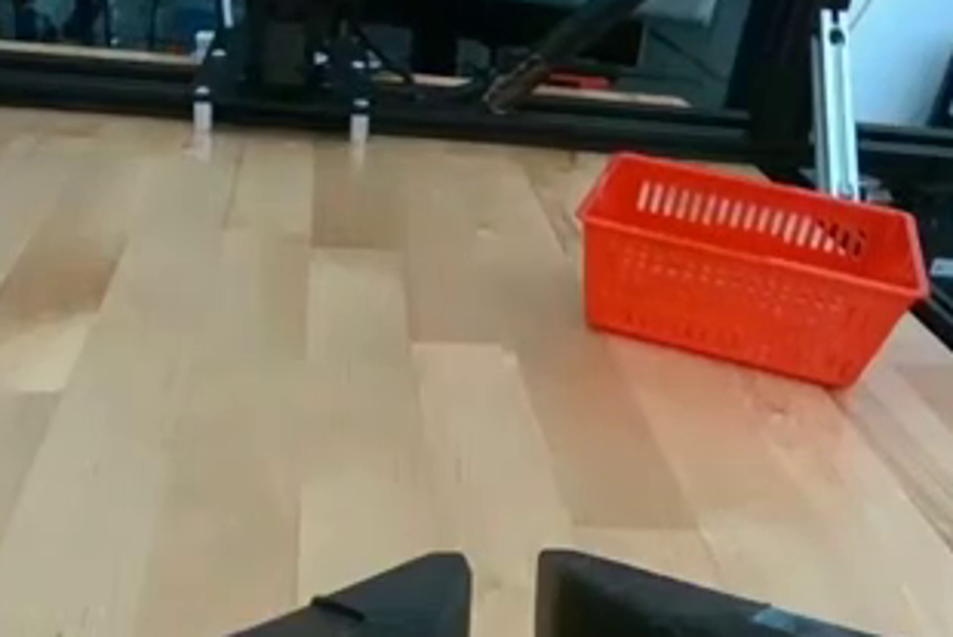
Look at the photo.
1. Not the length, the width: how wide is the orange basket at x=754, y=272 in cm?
Probably around 14.5 cm.
